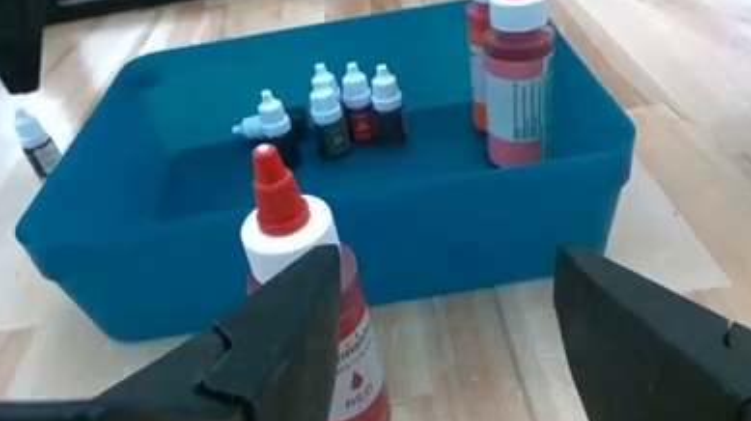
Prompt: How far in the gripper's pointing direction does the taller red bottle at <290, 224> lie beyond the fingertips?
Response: 6.2 cm

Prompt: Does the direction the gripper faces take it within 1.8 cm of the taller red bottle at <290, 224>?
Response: No

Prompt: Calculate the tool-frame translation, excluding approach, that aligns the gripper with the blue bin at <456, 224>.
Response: Right by 1.7 cm, down by 5.8 cm

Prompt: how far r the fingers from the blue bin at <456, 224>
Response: 14.5 cm

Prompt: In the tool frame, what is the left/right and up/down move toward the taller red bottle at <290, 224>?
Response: Left by 3.8 cm, down by 2.3 cm

